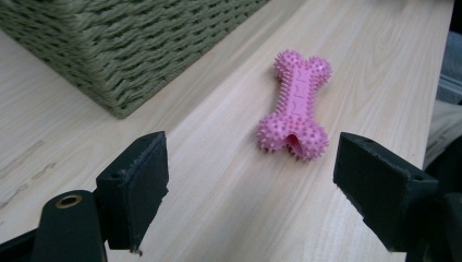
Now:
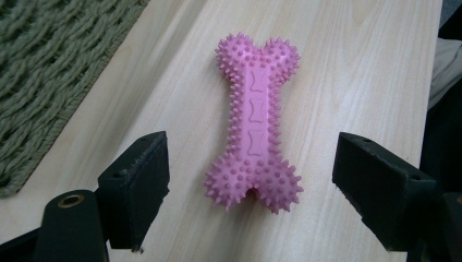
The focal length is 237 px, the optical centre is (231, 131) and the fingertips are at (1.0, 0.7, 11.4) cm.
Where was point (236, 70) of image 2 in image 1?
[288, 69]
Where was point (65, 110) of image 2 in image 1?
[169, 76]
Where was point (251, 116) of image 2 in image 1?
[296, 93]
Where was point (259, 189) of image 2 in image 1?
[297, 135]
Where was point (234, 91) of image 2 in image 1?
[285, 80]
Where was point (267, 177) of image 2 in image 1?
[304, 127]
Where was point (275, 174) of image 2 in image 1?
[309, 126]
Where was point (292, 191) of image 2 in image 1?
[321, 140]
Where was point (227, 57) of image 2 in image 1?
[282, 60]
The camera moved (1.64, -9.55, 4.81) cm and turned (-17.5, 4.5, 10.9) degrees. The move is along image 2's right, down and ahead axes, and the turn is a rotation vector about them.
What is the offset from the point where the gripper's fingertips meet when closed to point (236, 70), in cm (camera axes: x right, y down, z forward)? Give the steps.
Match in image 1: (288, 69)
Lens distortion: small
Corrected for the turn = (288, 69) rotated by (17.5, -4.5, -10.9) degrees = (254, -26)
Shift in y = -26 - 70 = -96 px
Pixels from centre = -26 - 131 = -157 px
Depth = (focal length · move down - pixels from centre · move ahead) / shift = (237 · (-9.55) - (-157) · 4.81) / (-96) = (-2263.35 - (-755.17)) / (-96) = -1508.18 / (-96) = 15.7 cm
Right of the camera = (x - centre x) · depth / focal length = (236 - 231) · 15.7 / 237 = 0.3 cm
Down from the camera = (y - centre y) · depth / focal length = (70 - 131) · 15.7 / 237 = -4.0 cm
From the fingertips = (right, down, depth) - fingertips = (0.3, -4.0, 15.7) - (1.0, 0.7, 11.4) = (-0.7, -4.7, 4.3) cm
Would the fingertips close on that exact spot? no
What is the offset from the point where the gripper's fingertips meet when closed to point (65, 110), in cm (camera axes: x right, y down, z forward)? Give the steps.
Match in image 1: (169, 76)
Lens distortion: small
Corrected for the turn = (169, 76) rotated by (17.5, -4.5, -10.9) degrees = (121, 6)
Shift in y = 6 - 110 = -104 px
Pixels from centre = 6 - 131 = -125 px
Depth = (focal length · move down - pixels from centre · move ahead) / shift = (237 · (-9.55) - (-125) · 4.81) / (-104) = (-2263.35 - (-601.25)) / (-104) = -1662.1 / (-104) = 16.0 cm
Right of the camera = (x - centre x) · depth / focal length = (65 - 231) · 16.0 / 237 = -11.2 cm
Down from the camera = (y - centre y) · depth / focal length = (110 - 131) · 16.0 / 237 = -1.4 cm
From the fingertips = (right, down, depth) - fingertips = (-11.2, -1.4, 16.0) - (1.0, 0.7, 11.4) = (-12.2, -2.1, 4.6) cm
Would the fingertips close on that exact spot? no
